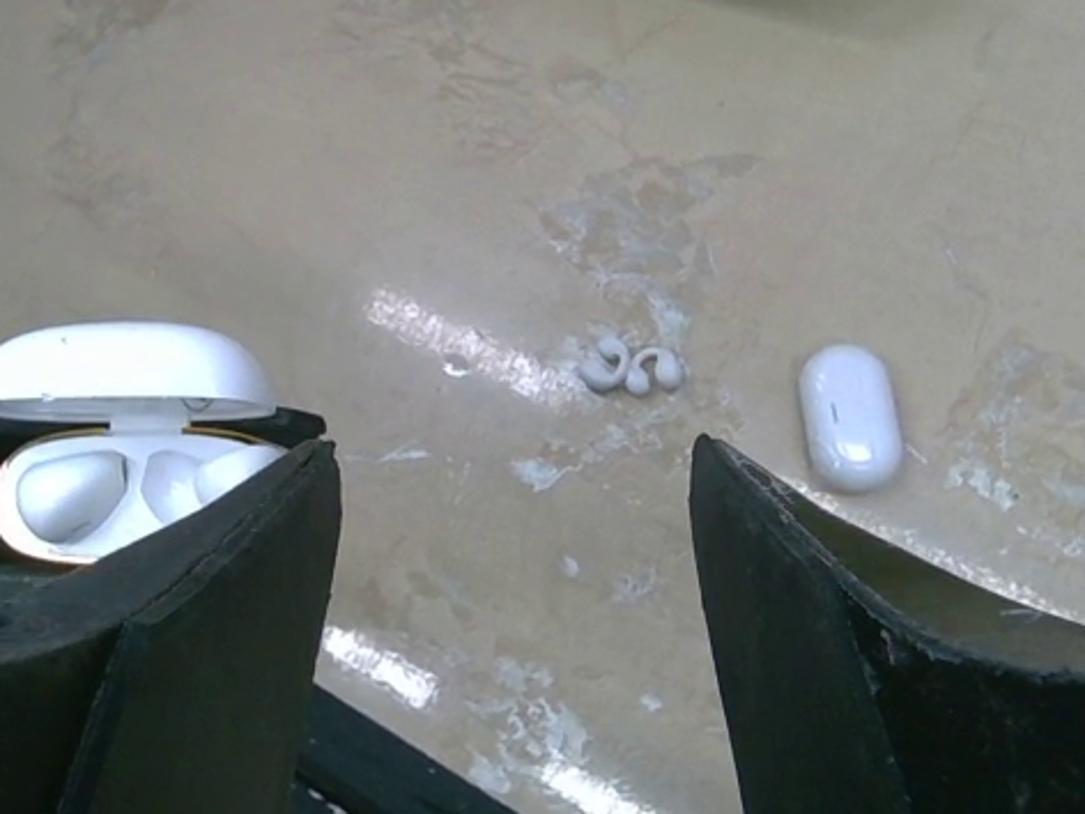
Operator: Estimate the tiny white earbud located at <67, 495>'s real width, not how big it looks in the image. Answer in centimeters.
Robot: Somewhere near 1.7 centimeters.
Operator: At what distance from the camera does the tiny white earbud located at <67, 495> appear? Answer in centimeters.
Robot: I'd estimate 15.0 centimeters.
